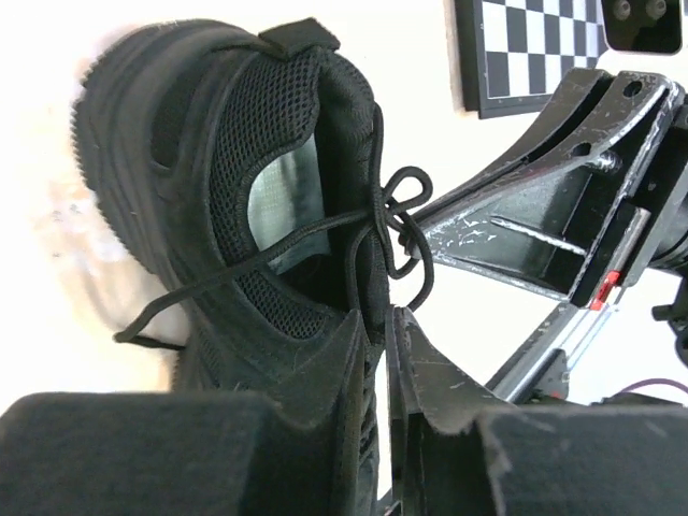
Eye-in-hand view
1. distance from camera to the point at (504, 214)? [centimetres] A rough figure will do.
About 19 cm
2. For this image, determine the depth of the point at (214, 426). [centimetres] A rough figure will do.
About 4 cm
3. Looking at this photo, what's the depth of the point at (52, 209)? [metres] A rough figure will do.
About 0.19 m
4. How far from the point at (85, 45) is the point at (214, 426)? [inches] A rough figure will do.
About 8 in
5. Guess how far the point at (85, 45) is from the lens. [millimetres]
About 196 mm
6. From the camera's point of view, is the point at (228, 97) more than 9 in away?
No
